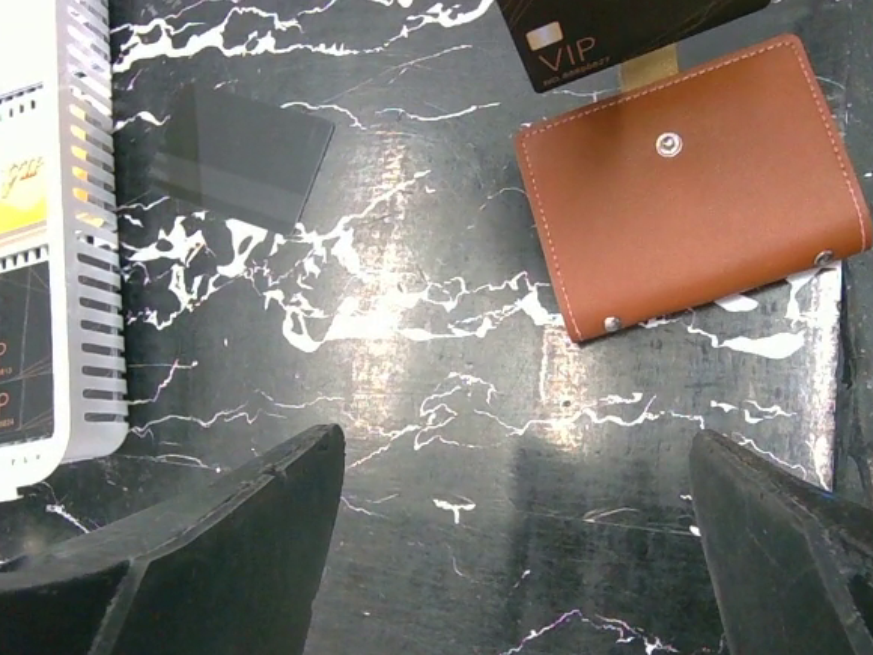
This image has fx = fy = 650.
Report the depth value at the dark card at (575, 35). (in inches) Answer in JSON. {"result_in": 8.2}
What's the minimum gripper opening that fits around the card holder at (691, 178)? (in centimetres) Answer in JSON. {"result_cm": 10.3}
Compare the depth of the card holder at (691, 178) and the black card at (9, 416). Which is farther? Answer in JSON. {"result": "black card"}
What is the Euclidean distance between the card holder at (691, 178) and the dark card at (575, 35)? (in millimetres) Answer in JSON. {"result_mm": 60}
